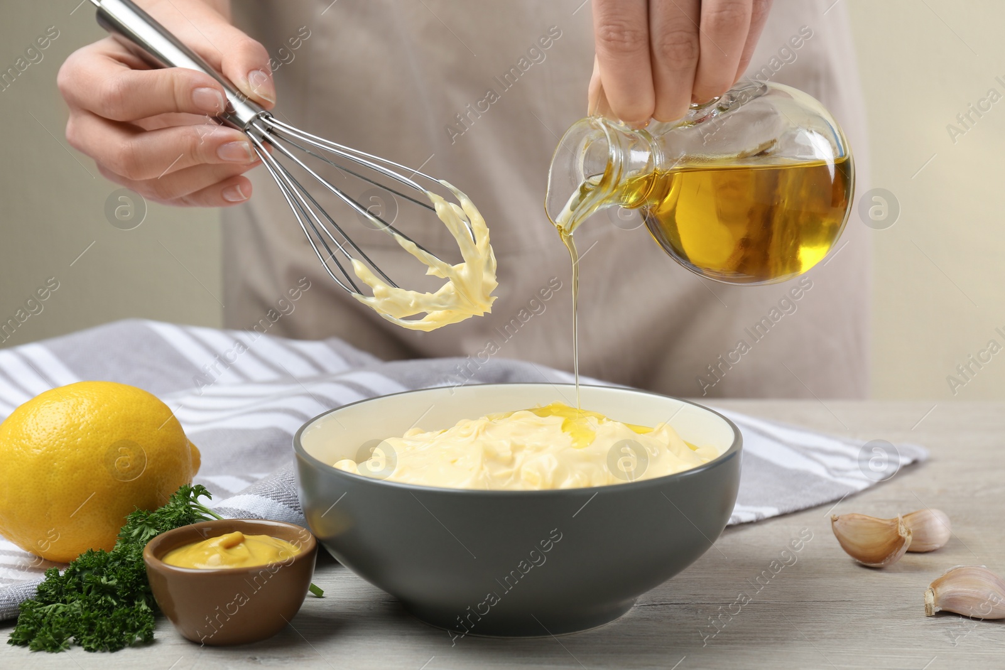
Operator: How much is the width of the garlic clove at x=872, y=539 in cm? Digits only.
Robot: 2.0
Operator: How wide does the hand have to open to take the glass oil jug in cm? Digits only.
Robot: 7.5
Operator: need width of the brown ceramic dipping bowl at x=231, y=587
Give it in cm. Digits only.
Robot: 5.7
Operator: So how long's the garlic clove at x=872, y=539 in cm? Digits only.
Robot: 3.3
Operator: Which lies at the greater depth: the garlic clove at x=872, y=539 or the gray ceramic bowl at x=514, y=529?
Robot: garlic clove
Operator: Estimate the actual length of the gray ceramic bowl at x=514, y=529. Give it in cm. Digits only.
Robot: 14.7
